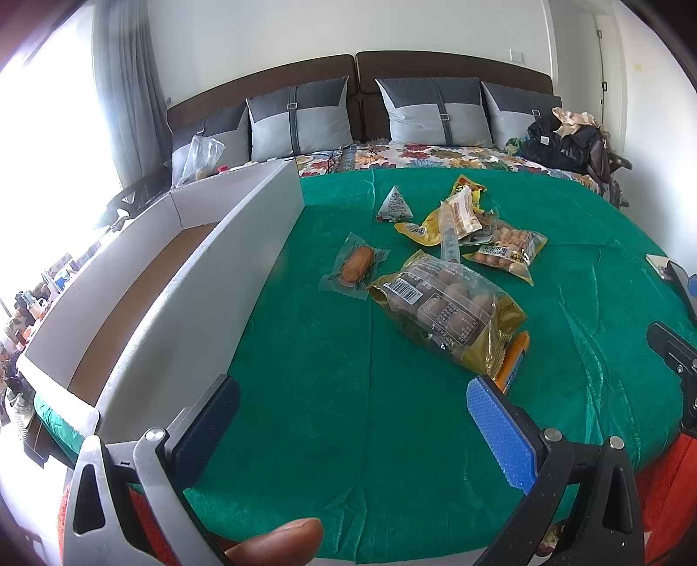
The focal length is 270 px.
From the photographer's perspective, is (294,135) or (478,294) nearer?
(478,294)

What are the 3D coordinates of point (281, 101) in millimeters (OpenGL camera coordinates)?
(-376, 1054, -1110)

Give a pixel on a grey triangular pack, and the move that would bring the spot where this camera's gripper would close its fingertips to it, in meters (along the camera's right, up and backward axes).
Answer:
[394, 205], offset (0.067, 0.180, -0.263)

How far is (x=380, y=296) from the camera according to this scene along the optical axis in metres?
0.24

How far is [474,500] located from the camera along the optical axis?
12.8 cm

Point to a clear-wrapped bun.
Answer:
(357, 268)

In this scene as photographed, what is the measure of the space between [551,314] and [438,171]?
0.49 meters

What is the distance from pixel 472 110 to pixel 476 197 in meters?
1.09

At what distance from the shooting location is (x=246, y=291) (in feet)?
0.91

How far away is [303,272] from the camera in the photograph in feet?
1.09

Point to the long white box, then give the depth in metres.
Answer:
[183,305], 0.175 metres

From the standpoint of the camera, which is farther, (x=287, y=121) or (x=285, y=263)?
(x=287, y=121)

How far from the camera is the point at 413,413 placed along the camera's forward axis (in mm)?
186

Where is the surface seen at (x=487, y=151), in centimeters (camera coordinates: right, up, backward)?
(67.4, 73.5, -106.0)

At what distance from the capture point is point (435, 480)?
5.72 inches

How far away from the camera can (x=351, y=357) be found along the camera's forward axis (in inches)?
9.13

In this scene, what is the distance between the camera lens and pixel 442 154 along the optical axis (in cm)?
101.2

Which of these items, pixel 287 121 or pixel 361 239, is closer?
pixel 361 239

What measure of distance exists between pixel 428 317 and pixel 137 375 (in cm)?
20.9

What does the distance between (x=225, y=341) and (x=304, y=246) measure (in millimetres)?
196

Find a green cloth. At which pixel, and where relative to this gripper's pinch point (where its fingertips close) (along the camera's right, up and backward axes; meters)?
(331, 392), offset (-0.016, -0.041, -0.078)
